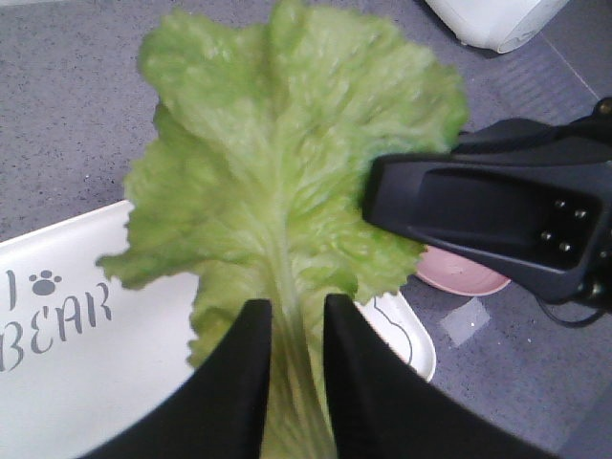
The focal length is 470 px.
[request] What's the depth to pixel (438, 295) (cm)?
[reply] Maybe 50.0 centimeters.
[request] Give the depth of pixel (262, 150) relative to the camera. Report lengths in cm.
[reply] 14.1 centimeters or so.
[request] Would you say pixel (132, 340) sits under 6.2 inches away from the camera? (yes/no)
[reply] No
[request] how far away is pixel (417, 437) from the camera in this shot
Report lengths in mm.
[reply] 62 millimeters, roughly.
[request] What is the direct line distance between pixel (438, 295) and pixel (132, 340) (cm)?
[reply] approx 30.6 centimeters
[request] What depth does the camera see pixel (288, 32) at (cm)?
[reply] About 15.4 centimeters.
